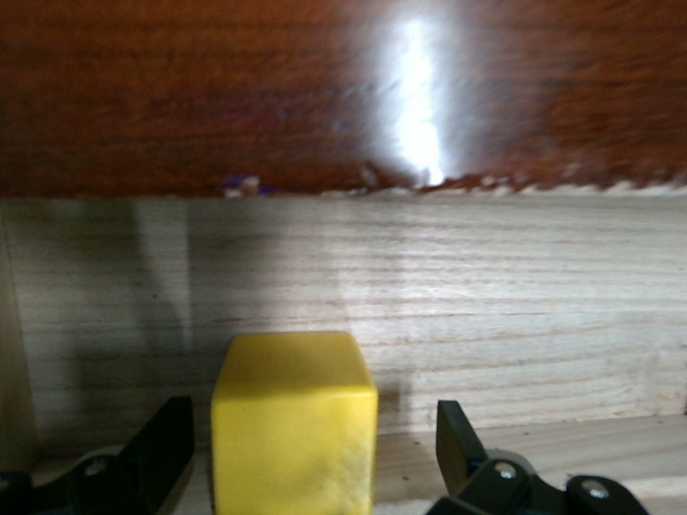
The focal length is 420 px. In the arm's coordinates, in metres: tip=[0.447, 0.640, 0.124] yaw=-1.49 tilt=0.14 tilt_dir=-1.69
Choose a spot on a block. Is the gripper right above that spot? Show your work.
Block: at (294, 397)
Where the gripper would land: (318, 410)
Gap right in the image ≈ -0.010 m
Gap up in the image ≈ 0.025 m
Image right, in the arm's axes = (cos(yaw), sin(yaw)) = (cos(-1.49), sin(-1.49)) = (0.081, -0.997)
Image up, in the arm's axes = (-sin(yaw), cos(yaw)) = (0.997, 0.081)
Move = gap right × image right + gap up × image up = -0.010 × (0.081, -0.997) + 0.025 × (0.997, 0.081) = (0.024, 0.012) m
New position = tip + move = (0.447, 0.640) + (0.024, 0.012) = (0.471, 0.652) m
Length of the move = √(0.024² + 0.012²) = 0.027 m
Lined up (within 0.02 m)? 0.027 ≥ 0.02, so no
